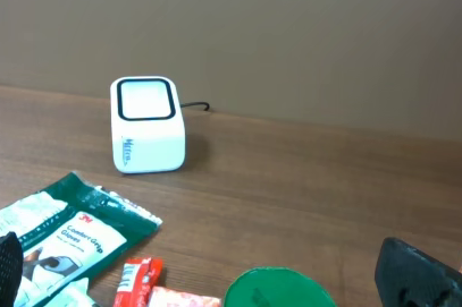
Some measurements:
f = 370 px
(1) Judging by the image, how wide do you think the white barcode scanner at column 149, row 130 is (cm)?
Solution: 8.7 cm
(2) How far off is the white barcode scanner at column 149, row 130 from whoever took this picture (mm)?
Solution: 445 mm
